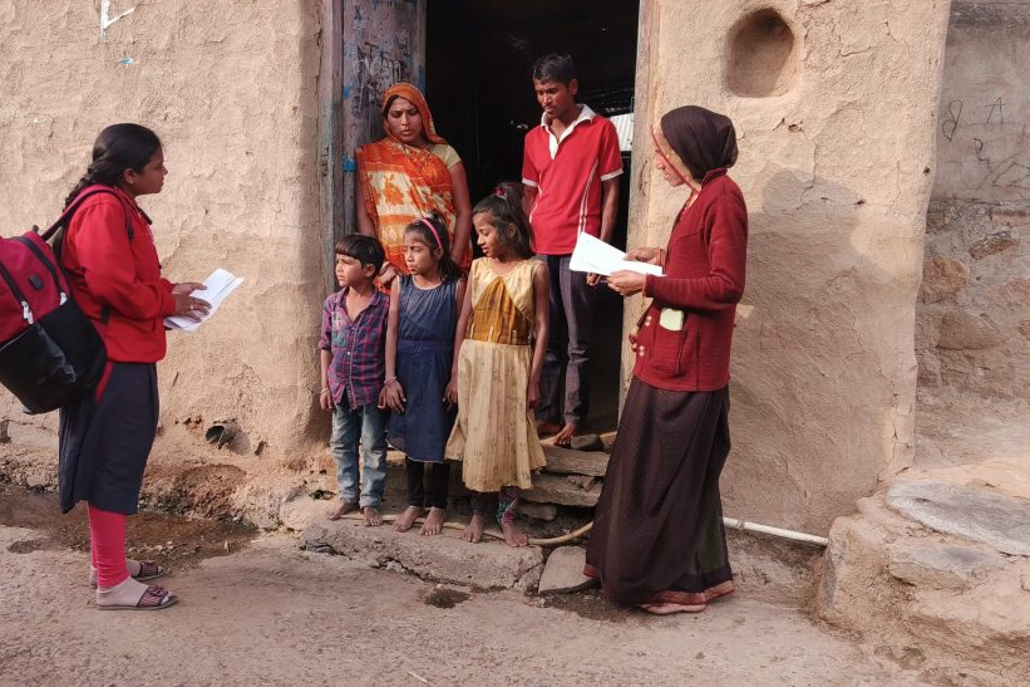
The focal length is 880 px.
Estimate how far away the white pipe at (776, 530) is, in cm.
321.7
